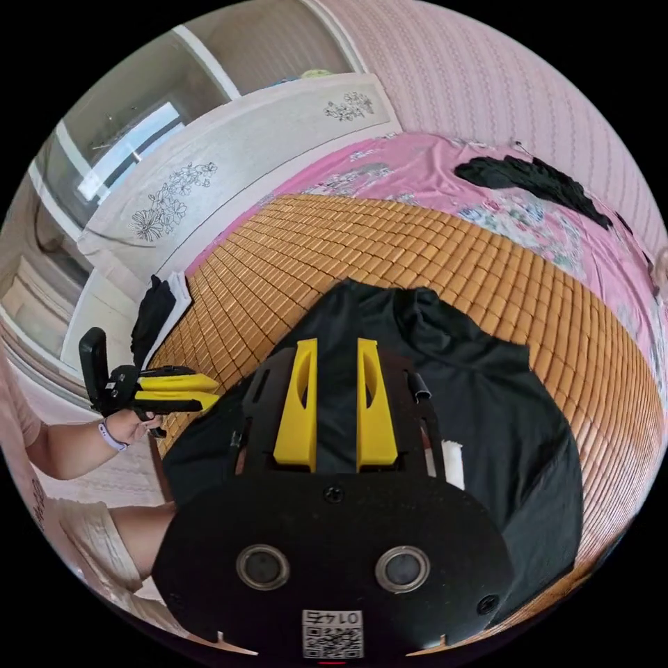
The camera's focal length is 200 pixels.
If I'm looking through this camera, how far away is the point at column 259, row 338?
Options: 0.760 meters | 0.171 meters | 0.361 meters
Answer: 0.361 meters
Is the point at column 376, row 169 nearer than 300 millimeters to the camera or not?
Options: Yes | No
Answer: No
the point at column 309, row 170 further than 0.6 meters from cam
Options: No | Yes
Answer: Yes
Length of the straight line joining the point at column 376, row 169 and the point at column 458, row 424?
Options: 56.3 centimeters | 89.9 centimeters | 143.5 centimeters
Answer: 89.9 centimeters
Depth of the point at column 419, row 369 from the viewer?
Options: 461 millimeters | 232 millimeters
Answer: 232 millimeters
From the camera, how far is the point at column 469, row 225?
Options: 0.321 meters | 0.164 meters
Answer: 0.321 meters
